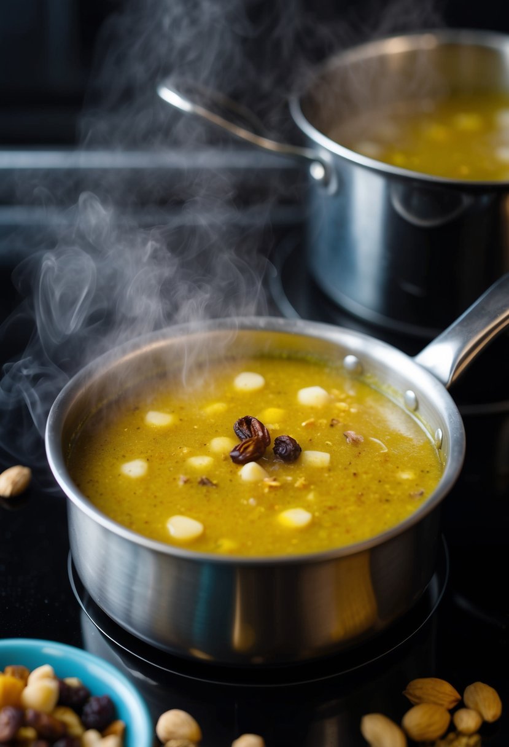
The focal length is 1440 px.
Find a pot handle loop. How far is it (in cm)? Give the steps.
Pixel: (239, 129)
Edge pixels: (161, 82), (330, 172)
Size in the image = sqrt((330 - 161)^2 + (172 - 82)^2) = 191 px
Actual size ≈ 10.1 cm
Depth = focal length * actual size / size in the image = 1440 * 10.1 / 191 = 76.1 cm
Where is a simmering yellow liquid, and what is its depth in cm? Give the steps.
Pixel: (214, 489)
Edge pixels: (68, 459), (438, 459)
Size in the image = 438 - 68 = 370 px
Actual size ≈ 16.1 cm
Depth = focal length * actual size / size in the image = 1440 * 16.1 / 370 = 62.7 cm
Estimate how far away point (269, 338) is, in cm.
69.1
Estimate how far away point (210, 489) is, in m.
0.610
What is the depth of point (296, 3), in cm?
84.7
